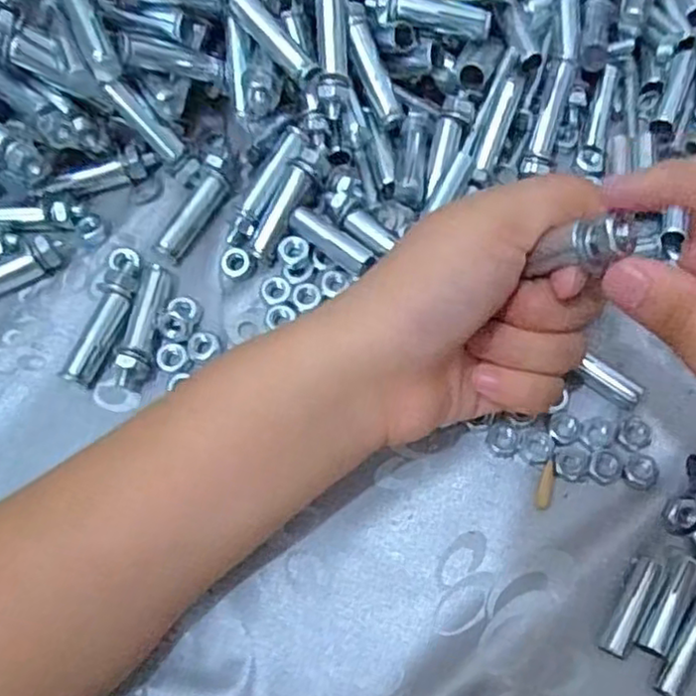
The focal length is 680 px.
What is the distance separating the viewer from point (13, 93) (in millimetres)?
320

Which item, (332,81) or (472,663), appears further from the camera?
(332,81)

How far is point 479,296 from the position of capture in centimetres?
20.5

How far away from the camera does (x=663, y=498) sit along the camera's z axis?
0.255 metres

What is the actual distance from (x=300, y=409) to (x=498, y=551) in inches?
4.19

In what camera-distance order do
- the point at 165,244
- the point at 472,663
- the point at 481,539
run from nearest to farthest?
1. the point at 472,663
2. the point at 481,539
3. the point at 165,244

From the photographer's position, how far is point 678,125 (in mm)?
326

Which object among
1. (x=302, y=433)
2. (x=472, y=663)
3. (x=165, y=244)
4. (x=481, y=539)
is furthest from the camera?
(x=165, y=244)

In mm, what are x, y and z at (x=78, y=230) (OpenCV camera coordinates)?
(-115, -46, 323)

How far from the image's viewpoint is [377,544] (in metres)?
0.260

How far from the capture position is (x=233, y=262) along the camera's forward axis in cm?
31.3

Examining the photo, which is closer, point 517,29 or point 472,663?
point 472,663

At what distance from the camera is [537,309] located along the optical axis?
0.724 ft

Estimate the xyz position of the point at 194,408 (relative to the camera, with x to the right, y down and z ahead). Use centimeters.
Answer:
(-4.7, 2.1, 21.8)

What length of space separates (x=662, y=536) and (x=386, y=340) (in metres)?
0.143

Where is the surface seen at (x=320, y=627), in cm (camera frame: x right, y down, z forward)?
(-1.0, 10.9, 24.7)

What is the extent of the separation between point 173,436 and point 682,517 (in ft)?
0.634

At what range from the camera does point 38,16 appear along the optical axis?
0.320 m

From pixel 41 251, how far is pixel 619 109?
0.269 m

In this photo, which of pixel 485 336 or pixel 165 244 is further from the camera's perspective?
pixel 165 244

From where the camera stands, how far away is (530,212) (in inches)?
8.14

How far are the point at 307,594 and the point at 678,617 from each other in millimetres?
142

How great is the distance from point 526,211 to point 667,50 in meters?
0.189
